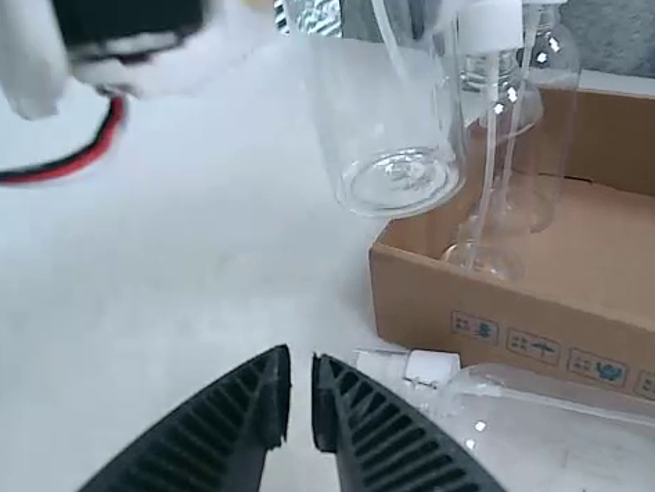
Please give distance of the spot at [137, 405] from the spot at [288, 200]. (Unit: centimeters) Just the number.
15.5
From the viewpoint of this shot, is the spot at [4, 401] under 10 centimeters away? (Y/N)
N
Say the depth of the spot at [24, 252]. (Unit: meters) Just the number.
0.338
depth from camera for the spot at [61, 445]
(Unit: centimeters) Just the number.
25.0
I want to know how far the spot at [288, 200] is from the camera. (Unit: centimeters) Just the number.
36.9
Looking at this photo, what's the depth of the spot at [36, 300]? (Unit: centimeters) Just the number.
30.9
